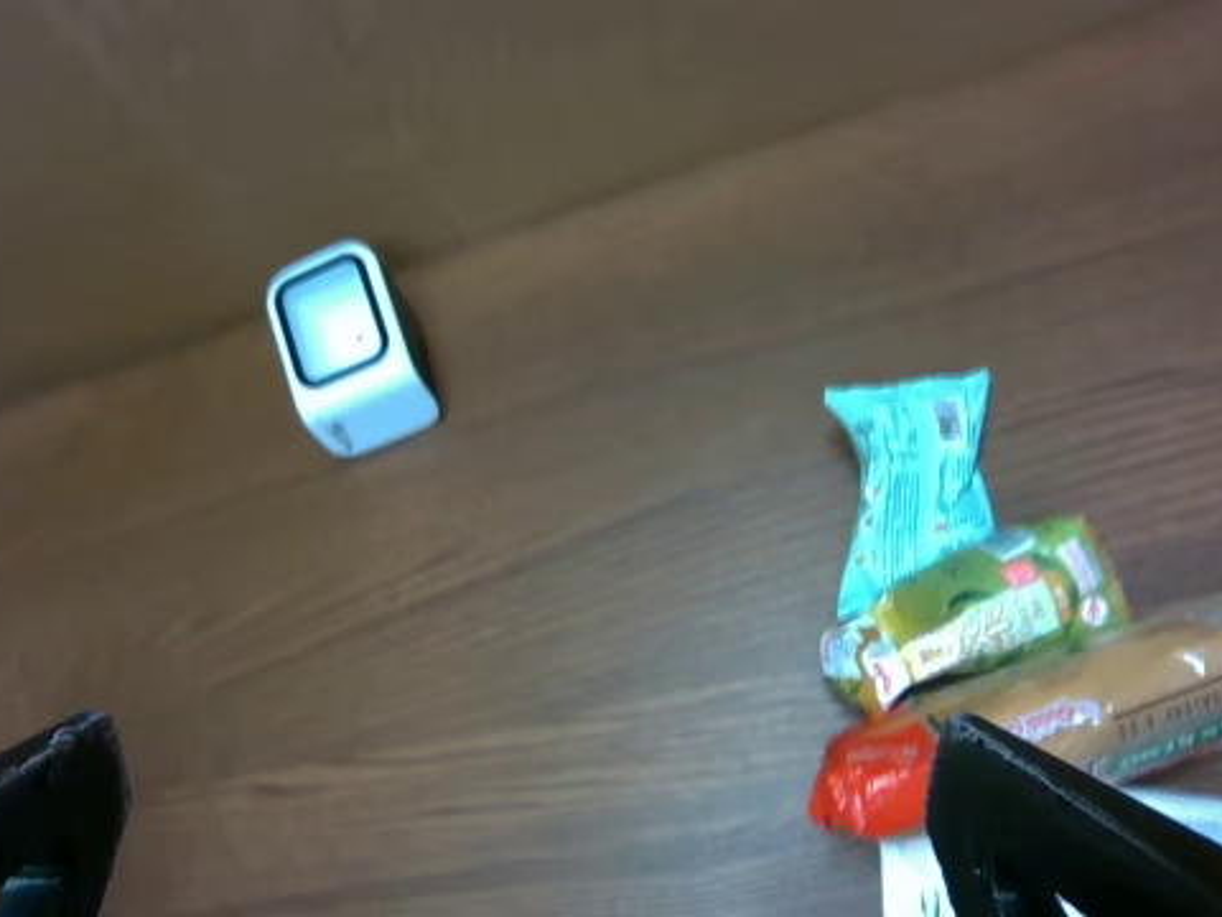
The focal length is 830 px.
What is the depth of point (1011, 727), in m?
0.35
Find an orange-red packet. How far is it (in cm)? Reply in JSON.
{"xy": [877, 775], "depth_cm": 35.3}
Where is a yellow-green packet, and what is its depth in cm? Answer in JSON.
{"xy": [983, 612], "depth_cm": 38.2}
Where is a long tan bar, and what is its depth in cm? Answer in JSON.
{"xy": [1207, 668], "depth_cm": 33.5}
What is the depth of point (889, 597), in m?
0.43
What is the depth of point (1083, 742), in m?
0.34
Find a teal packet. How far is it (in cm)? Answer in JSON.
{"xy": [915, 485], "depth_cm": 44.2}
